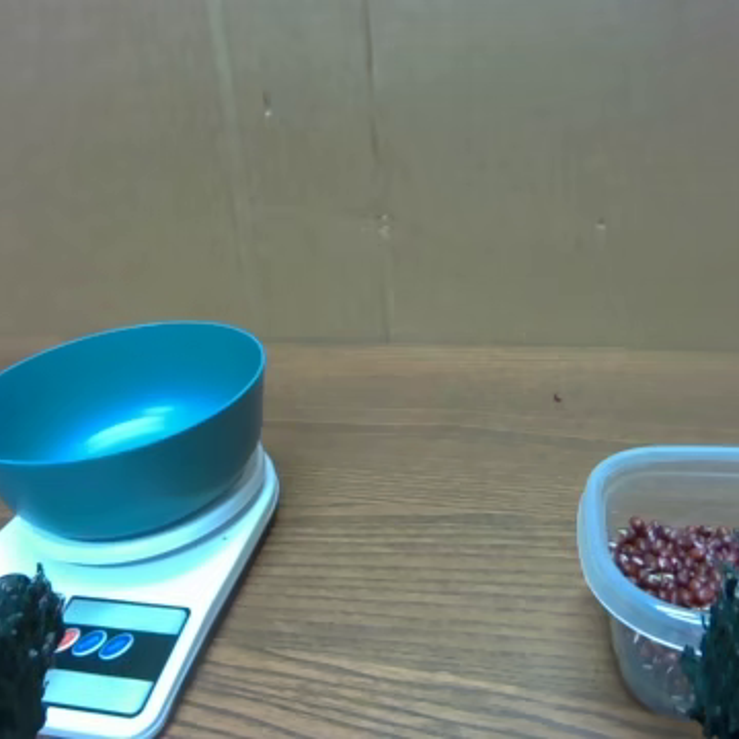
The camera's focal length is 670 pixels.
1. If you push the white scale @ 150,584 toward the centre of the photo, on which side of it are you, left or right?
left
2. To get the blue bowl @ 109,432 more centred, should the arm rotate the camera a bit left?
yes
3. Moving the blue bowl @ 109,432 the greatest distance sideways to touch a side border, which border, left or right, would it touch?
right
